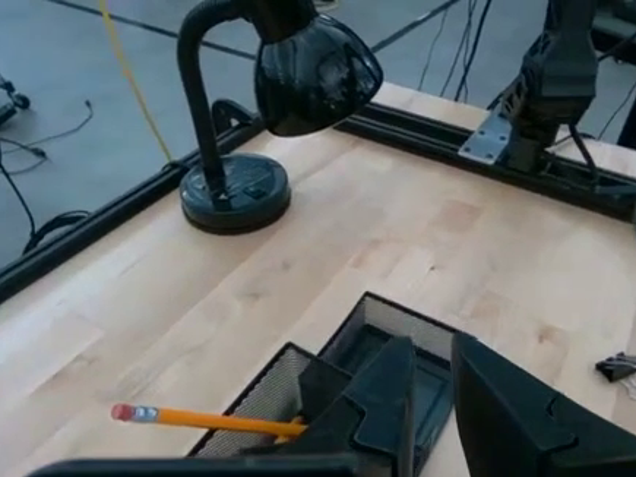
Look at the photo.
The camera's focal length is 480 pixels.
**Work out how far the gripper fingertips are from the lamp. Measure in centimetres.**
37.3

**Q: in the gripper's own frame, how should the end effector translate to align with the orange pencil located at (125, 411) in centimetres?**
left by 12.6, down by 7.7

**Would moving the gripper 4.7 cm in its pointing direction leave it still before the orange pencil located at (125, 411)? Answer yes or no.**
yes

